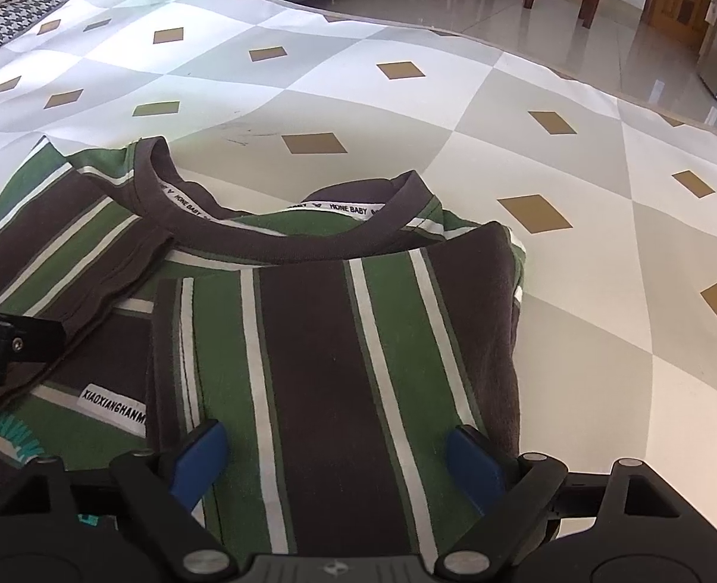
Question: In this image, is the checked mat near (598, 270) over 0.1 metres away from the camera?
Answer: yes

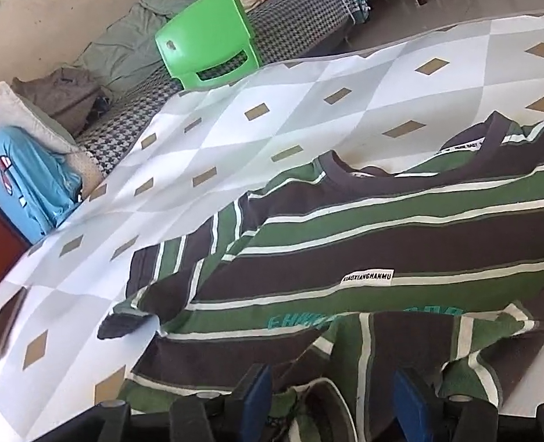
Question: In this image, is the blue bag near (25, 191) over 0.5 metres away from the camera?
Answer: yes

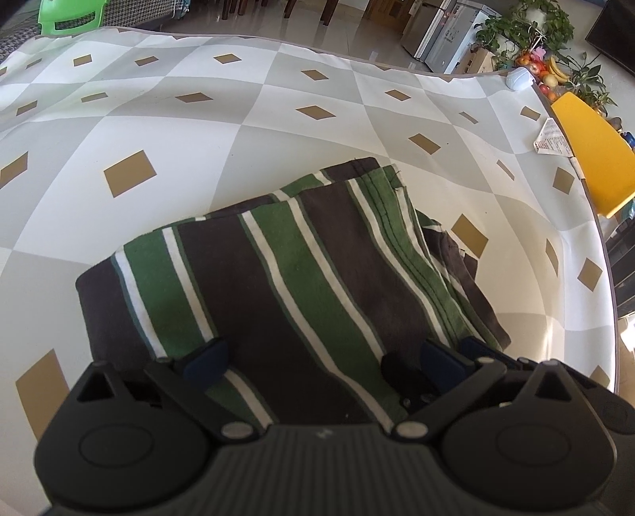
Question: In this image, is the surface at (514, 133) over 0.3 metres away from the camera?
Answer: yes

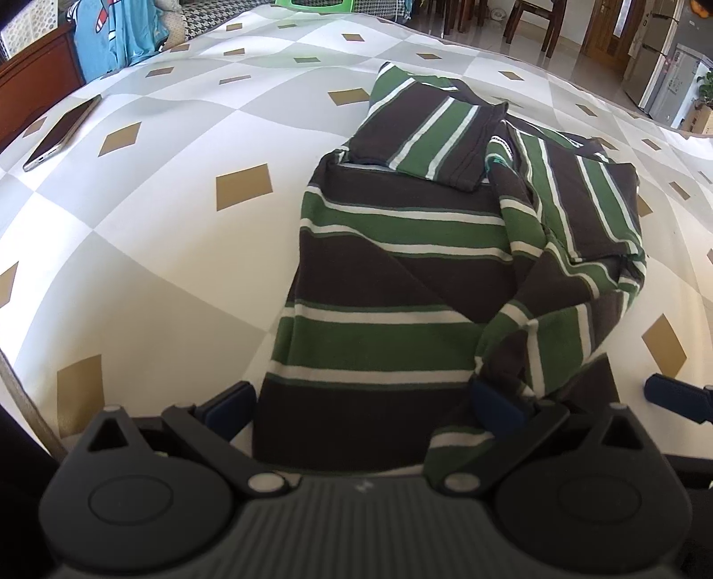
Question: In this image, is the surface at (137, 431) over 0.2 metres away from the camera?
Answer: no

